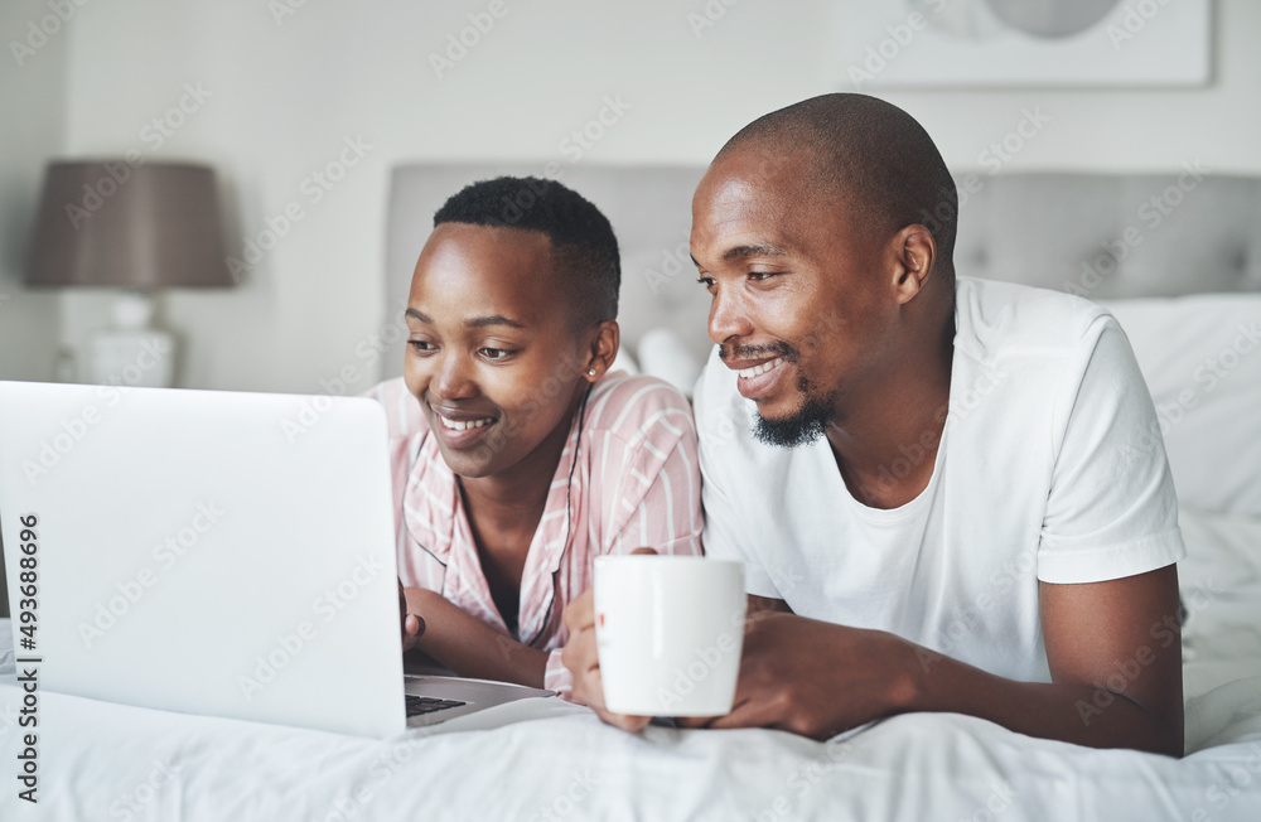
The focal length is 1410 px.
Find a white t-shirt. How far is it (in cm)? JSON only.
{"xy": [982, 493], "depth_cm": 101.7}
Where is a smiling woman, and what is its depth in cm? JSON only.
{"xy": [523, 431], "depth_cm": 111.1}
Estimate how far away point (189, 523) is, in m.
0.772
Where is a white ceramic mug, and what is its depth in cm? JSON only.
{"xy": [668, 633], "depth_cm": 72.1}
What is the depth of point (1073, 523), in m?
0.961
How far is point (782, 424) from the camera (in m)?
1.056
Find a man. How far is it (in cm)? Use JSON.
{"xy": [918, 458], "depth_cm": 107.8}
